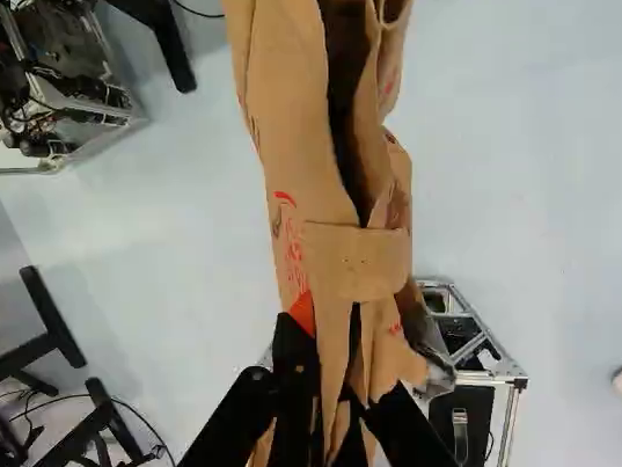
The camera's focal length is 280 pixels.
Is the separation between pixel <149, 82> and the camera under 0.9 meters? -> no
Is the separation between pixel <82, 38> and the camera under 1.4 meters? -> yes
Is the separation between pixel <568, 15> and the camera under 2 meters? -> yes
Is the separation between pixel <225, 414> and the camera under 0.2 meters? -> yes
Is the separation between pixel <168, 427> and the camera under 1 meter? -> no
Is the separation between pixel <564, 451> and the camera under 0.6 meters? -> no
